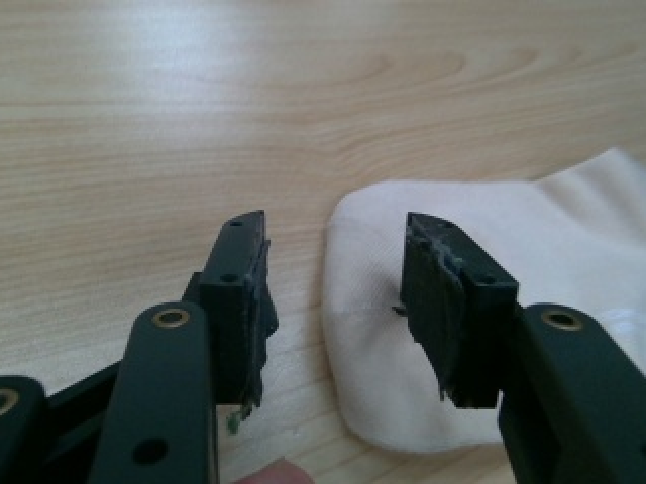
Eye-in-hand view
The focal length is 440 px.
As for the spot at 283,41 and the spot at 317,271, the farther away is the spot at 283,41.
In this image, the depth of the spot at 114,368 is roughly 69 millimetres.
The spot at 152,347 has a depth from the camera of 62 millimetres.
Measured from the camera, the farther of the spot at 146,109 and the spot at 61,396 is the spot at 146,109.
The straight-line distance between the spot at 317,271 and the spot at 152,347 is 68 millimetres.
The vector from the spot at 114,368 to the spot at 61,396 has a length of 9 millimetres.
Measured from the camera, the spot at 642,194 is 190 millimetres away.
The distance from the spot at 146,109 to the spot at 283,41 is 70 millimetres.
